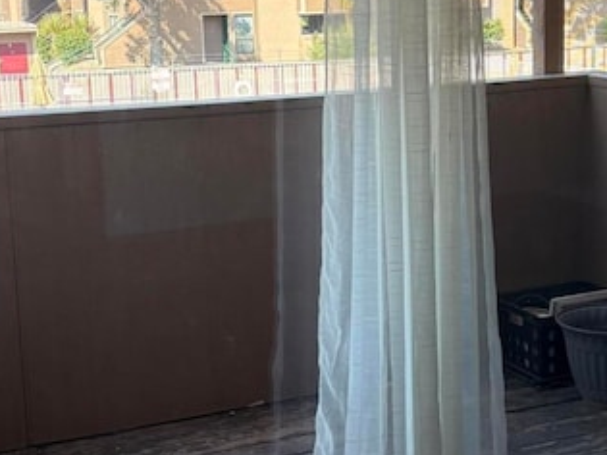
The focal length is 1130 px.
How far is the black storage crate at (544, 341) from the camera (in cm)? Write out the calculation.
Edges: (550, 285), (550, 387)
Physical span ~ 26.7 cm
Apparent span = 387 - 285 = 102 px
Distance from the camera = focal length * physical span / apparent span = 1130 * 26.7 / 102 = 295.8 cm
